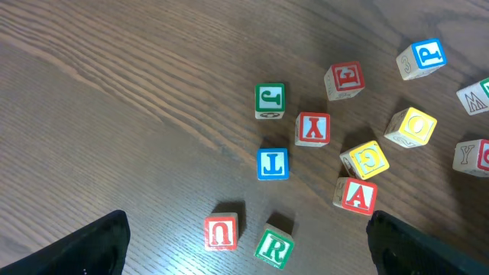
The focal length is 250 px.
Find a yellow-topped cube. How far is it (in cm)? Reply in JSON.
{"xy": [364, 160], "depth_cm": 23.9}
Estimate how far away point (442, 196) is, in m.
0.259
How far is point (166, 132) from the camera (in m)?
0.283
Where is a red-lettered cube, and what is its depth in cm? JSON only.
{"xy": [221, 221], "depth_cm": 23.5}
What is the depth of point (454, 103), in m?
0.274
